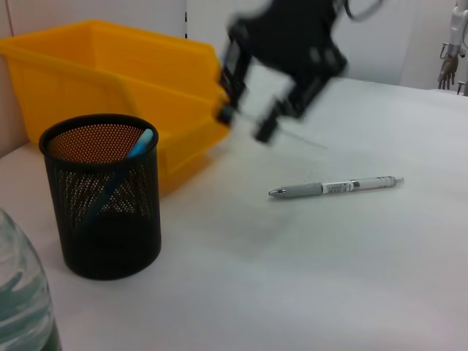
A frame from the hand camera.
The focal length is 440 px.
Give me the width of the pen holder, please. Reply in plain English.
In reality, the pen holder is 3.0 inches wide.
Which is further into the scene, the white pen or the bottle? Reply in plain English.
Comparing the white pen with the bottle, the object at greater depth is the white pen.
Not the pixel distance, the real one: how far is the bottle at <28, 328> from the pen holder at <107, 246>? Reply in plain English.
Measured point to point, the bottle at <28, 328> and the pen holder at <107, 246> are 5.8 inches apart.
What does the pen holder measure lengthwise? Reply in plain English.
The length of the pen holder is about 5.1 inches.
